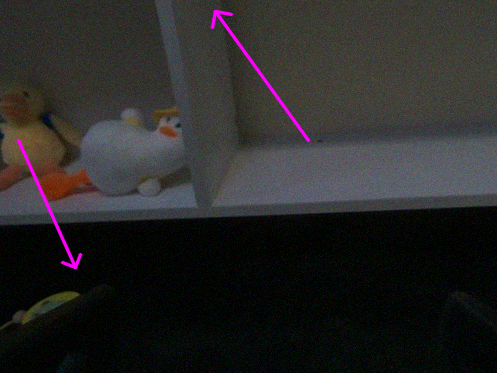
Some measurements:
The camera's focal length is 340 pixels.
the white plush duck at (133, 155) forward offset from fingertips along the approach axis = 22.7 cm
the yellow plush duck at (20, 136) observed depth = 40.3 cm
